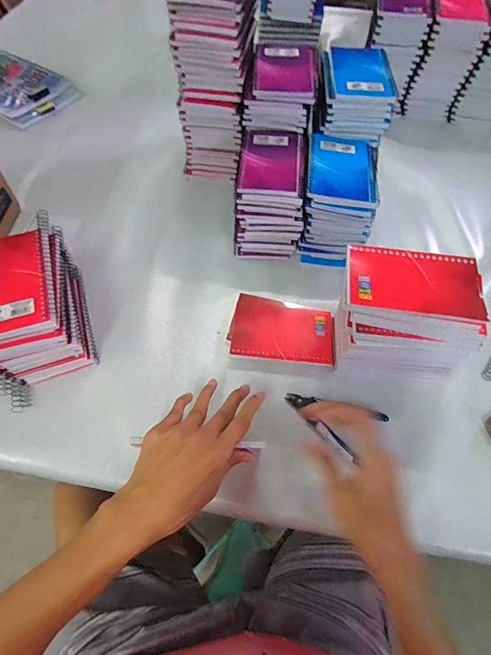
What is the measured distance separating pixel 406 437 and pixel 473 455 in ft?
0.240

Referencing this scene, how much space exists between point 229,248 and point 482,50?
0.589m

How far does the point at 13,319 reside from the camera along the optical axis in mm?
360

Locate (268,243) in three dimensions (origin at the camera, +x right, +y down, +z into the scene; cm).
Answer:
(3.5, -12.8, 54.7)

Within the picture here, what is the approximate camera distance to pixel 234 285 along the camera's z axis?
1.746ft

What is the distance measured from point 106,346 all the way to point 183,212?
264 mm

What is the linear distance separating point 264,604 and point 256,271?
447mm

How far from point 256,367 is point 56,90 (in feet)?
2.482

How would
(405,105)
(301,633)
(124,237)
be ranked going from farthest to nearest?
(405,105), (124,237), (301,633)

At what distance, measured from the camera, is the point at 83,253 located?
56.1 centimetres

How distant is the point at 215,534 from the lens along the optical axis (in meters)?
1.038

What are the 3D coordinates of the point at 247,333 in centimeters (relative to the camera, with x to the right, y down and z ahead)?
(0.2, 0.8, 47.5)

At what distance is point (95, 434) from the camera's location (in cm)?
42.8

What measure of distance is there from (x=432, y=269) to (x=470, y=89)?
58.1cm

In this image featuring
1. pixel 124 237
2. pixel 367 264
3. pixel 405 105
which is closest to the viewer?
pixel 367 264

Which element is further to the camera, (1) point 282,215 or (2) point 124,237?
(2) point 124,237

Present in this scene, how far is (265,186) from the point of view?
485 mm

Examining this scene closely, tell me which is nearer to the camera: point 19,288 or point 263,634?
point 19,288

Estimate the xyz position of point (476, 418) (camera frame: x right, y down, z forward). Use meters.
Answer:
(0.279, 0.110, 0.436)

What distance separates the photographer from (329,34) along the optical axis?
95.5 centimetres

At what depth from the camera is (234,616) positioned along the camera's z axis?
1.485 ft

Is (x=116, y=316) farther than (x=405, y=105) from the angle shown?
No

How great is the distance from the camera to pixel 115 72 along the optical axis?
43.81 inches
